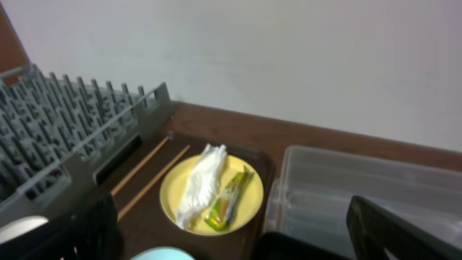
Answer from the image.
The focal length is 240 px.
Need to align with the dark brown serving tray @ 148,230: what's my horizontal and vertical correction? Use inches.
left: 5 inches / down: 9 inches
If the gripper were to line up with the yellow plate @ 174,183, would it shift left or right?
left
